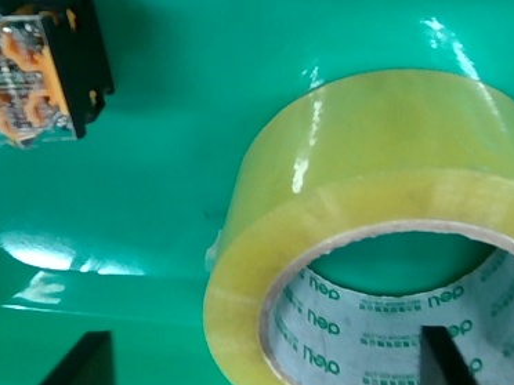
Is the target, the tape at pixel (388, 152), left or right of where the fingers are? Right, as far as I can tell.
